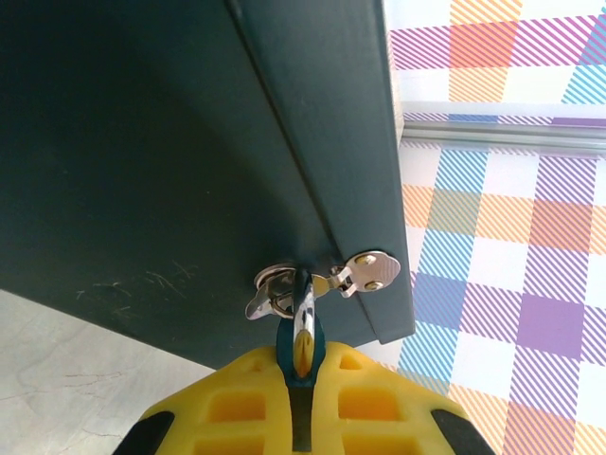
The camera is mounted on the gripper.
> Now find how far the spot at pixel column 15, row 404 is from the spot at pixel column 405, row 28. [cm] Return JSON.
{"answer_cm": 61.7}
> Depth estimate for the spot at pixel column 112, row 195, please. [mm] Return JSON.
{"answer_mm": 66}
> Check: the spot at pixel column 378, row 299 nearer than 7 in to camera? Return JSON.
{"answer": true}
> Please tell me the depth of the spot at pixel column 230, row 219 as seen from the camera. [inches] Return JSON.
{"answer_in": 2.9}
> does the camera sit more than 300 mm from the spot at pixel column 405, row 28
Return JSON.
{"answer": true}
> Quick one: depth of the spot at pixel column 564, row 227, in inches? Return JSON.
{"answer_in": 25.1}
